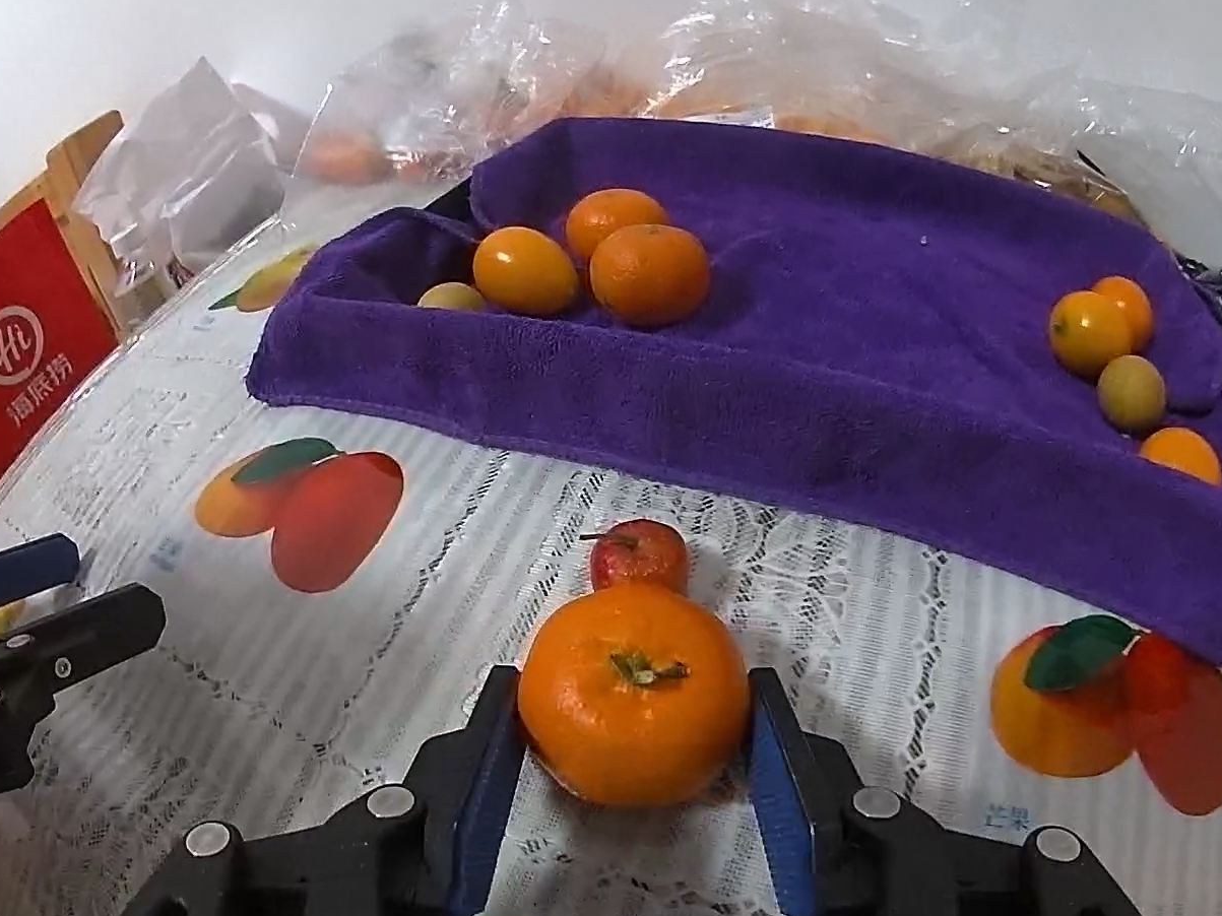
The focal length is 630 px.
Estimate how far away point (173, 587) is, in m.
0.157
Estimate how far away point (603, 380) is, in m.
0.156
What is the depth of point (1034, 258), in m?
0.237
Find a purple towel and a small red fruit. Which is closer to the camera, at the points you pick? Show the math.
Purple towel: pixel (894, 253), depth ≈ 23.9 cm
Small red fruit: pixel (634, 550), depth ≈ 13.4 cm
Compare the depths: 13.4 < 23.9
Closer: small red fruit
